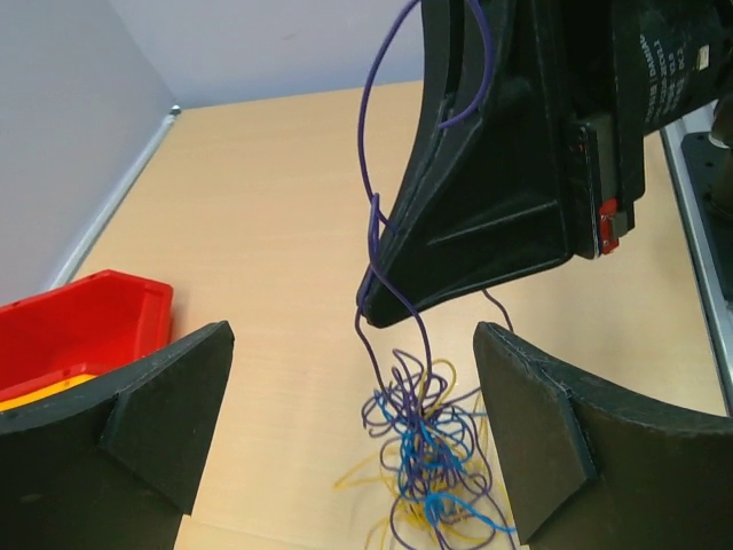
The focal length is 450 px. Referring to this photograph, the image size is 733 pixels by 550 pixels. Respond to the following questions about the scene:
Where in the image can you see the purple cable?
[362, 138]

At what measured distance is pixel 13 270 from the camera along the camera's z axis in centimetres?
55.1

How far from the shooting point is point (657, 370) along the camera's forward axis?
0.345 m

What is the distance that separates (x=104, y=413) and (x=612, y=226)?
0.157 metres

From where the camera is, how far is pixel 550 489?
89 millimetres

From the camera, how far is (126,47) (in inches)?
27.69

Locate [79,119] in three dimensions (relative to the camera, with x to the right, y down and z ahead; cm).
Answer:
(-41.2, -23.0, 63.0)

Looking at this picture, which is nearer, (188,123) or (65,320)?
(65,320)

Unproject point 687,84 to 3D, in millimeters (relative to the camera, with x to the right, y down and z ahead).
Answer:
(109, -68, 152)

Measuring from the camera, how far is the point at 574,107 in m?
0.141

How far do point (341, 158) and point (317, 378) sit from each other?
308 millimetres

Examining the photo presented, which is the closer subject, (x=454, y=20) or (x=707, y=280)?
(x=454, y=20)

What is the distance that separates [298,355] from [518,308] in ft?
0.691

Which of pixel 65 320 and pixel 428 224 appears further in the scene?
pixel 65 320

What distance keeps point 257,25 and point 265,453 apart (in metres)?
0.603

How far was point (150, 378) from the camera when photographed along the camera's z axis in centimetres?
9.5

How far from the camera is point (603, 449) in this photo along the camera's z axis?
0.069 m

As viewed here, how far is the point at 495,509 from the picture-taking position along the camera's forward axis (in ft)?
1.048
